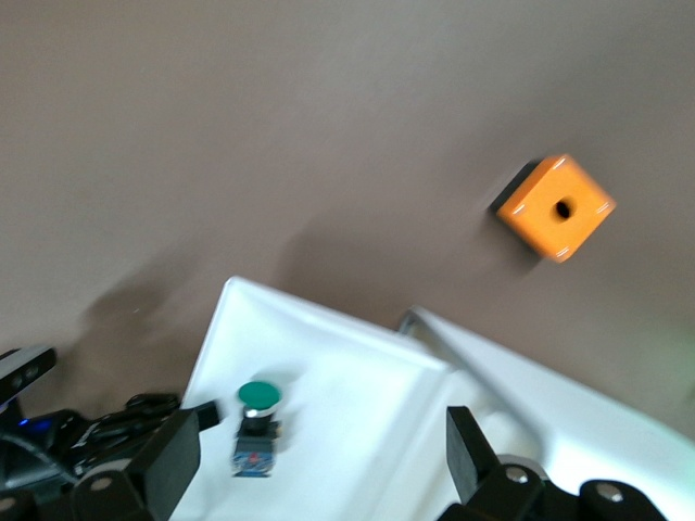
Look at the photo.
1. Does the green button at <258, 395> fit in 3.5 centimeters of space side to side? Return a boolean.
True
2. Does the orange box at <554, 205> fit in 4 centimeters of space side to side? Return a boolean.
False
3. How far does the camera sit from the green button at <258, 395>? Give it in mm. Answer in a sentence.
From where the picture was taken, the green button at <258, 395> is about 370 millimeters away.
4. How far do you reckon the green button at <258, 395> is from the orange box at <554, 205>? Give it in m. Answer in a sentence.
The straight-line distance between the green button at <258, 395> and the orange box at <554, 205> is 0.331 meters.
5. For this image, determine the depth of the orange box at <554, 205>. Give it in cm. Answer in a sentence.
From the lens, the orange box at <554, 205> is about 40.8 centimeters away.
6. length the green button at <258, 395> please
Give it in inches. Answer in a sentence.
The estimated length of the green button at <258, 395> is 1.4 inches.
